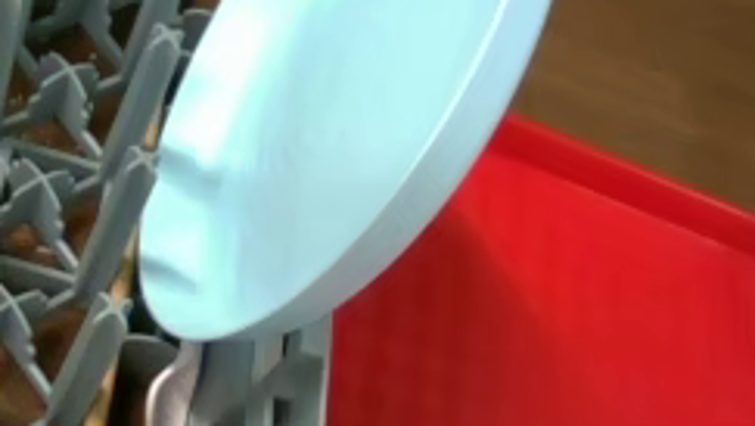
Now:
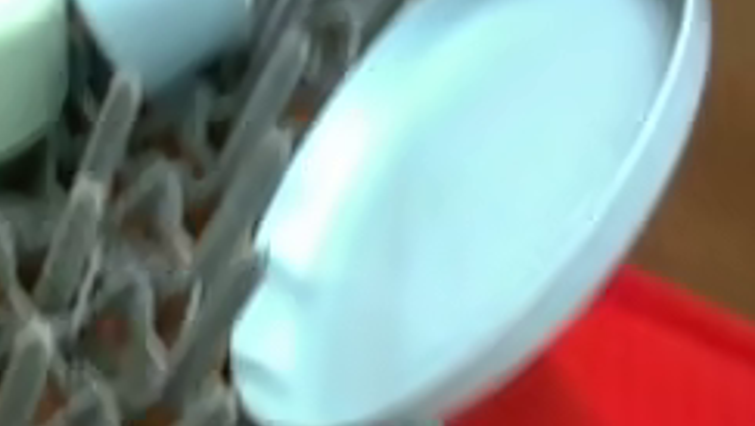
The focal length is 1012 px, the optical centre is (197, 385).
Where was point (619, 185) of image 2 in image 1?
[468, 83]
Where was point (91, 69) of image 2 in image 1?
out of view
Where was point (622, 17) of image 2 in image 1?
out of view
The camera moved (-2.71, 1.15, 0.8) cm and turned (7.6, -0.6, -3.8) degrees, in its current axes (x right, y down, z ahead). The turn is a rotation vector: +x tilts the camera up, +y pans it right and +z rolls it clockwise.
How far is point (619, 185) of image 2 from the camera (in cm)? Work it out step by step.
Match in image 1: (468, 83)
Lens distortion: small
With the camera's turn undone = (468, 83) rotated by (-7.6, 0.6, 3.8) degrees = (486, 242)
Shift in x = 486 - 619 = -133 px
Pixels from centre = 486 - 197 = 289 px
Depth = (focal length × move right - pixels from centre × move ahead) / shift = (1012 × (-2.71) - 289 × 0.8) / (-133) = (-2742.52 - 231.2) / (-133) = -2973.72 / (-133) = 22.4 cm
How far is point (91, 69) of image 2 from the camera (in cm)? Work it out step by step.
Match in image 1: out of view, so can't triangulate
Estimated depth ≈ 39.2 cm
